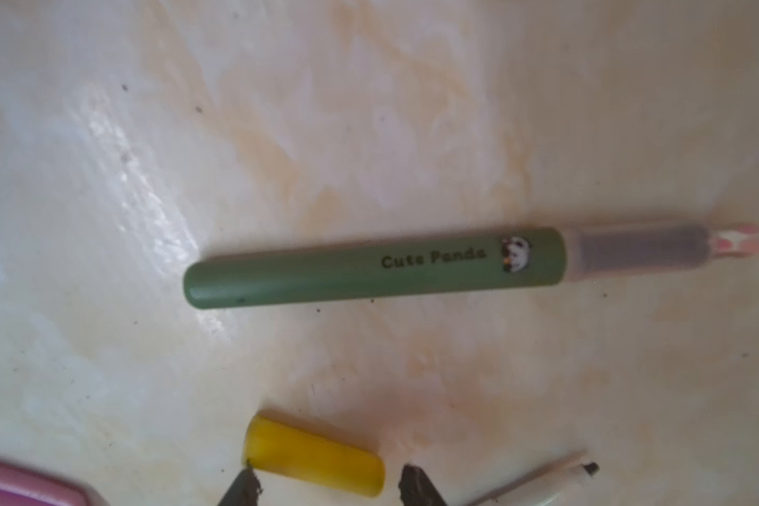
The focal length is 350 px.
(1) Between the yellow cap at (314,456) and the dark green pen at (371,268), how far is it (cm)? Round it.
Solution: around 6 cm
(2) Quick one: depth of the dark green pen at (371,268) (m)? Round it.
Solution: around 0.07 m
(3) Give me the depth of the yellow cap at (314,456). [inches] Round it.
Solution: around 4 in
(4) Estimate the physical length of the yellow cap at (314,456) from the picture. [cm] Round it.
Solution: around 4 cm
